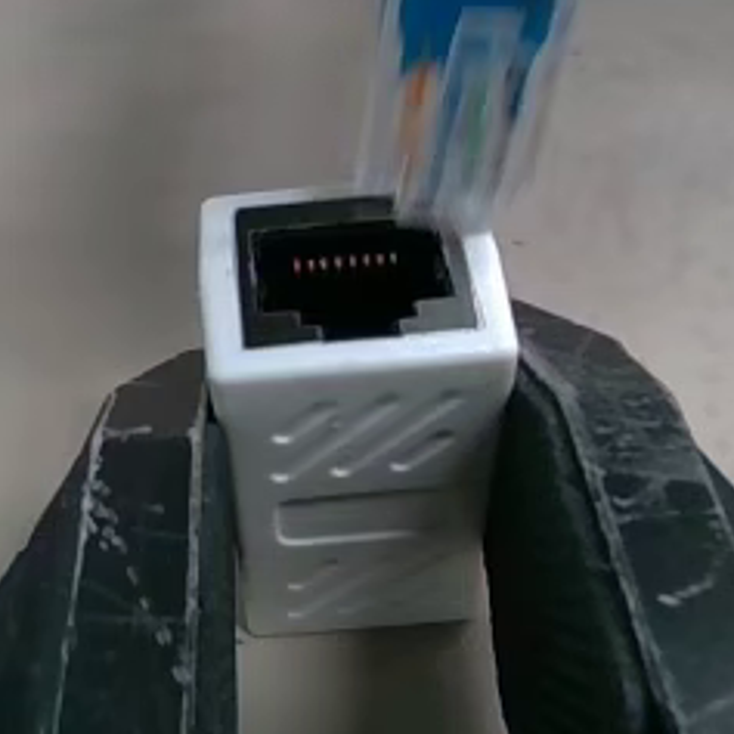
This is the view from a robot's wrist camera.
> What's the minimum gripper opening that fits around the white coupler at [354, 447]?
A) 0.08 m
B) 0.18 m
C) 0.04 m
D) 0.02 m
D) 0.02 m
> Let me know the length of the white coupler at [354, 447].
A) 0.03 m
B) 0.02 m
A) 0.03 m
